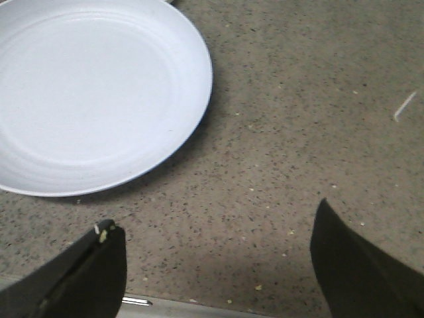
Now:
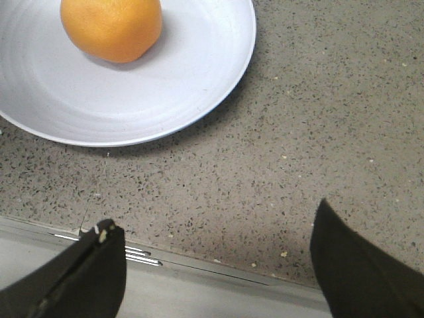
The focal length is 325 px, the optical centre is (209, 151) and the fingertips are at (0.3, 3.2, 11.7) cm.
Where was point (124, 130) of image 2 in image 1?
[92, 176]
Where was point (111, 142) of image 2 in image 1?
[81, 190]
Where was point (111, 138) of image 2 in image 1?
[81, 186]
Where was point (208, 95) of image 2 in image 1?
[174, 135]
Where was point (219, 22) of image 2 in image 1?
[179, 66]
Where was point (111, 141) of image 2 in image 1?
[81, 189]
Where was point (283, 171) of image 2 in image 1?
[252, 203]
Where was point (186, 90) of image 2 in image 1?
[152, 132]
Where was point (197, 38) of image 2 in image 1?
[160, 82]
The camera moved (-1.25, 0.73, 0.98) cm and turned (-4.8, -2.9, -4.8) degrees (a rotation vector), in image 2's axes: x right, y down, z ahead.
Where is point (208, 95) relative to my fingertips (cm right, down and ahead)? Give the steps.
Match in image 1: (174, 135)
Lens distortion: small
With the camera's turn undone = (174, 135) rotated by (4.8, 2.9, 4.8) degrees = (193, 105)
Disparity in x = 193 − 208 = -15 px
Pixels from centre = 193 − 209 = -16 px
Depth = (focal length × move right − pixels from centre × move ahead) ÷ disparity = (325 × (-1.25) − (-16) × 0.98) ÷ (-15) = (-406.25 − (-15.68)) ÷ (-15) = -390.57 ÷ (-15) = 26.0 cm
Right of the camera = (x − centre x) × depth ÷ focal length = (208 − 209) × 26.0 ÷ 325 = -0.1 cm
Down from the camera = (y − centre y) × depth ÷ focal length = (95 − 151) × 26.0 ÷ 325 = -4.5 cm
From the fingertips = (right, down, depth) − fingertips = (-0.1, -4.5, 26.0) − (0.3, 3.2, 11.7) = (-0.4, -7.7, 14.3) cm
Is that point where the fingertips would close? no
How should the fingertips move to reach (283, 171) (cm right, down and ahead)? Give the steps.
Match in image 1: (252, 203)
Lens distortion: small
With the camera's turn undone = (252, 203) rotated by (4.8, 2.9, 4.8) degrees = (265, 180)
Disparity in x = 265 − 283 = -18 px
Pixels from centre = 265 − 209 = 56 px
Depth = (focal length × move right − pixels from centre × move ahead) ÷ disparity = (325 × (-1.25) − 56 × 0.98) ÷ (-18) = (-406.25 − 54.88) ÷ (-18) = -461.13 ÷ (-18) = 25.6 cm
Right of the camera = (x − centre x) × depth ÷ focal length = (283 − 209) × 25.6 ÷ 325 = 5.8 cm
Down from the camera = (y − centre y) × depth ÷ focal length = (171 − 151) × 25.6 ÷ 325 = 1.6 cm
From the fingertips = (right, down, depth) − fingertips = (5.8, 1.6, 25.6) − (0.3, 3.2, 11.7) = (5.5, -1.6, 13.9) cm
Is that point where the fingertips would close? no
